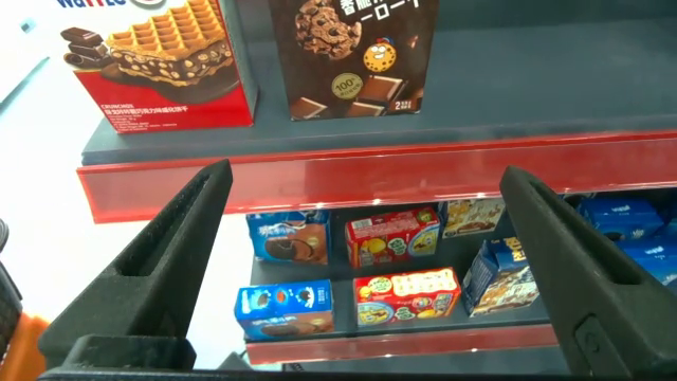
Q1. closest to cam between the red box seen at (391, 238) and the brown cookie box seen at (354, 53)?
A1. The brown cookie box, by the look of it.

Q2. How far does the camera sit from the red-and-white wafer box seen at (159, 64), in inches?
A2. 7.9 inches, roughly.

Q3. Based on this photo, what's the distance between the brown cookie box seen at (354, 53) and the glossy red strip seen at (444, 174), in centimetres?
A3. approx 9.8 centimetres

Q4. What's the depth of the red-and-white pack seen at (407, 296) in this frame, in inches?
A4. The depth is 19.4 inches.

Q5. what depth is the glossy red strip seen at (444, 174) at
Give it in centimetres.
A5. The depth is 23.4 centimetres.

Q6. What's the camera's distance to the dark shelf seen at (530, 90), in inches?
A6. Maybe 10.1 inches.

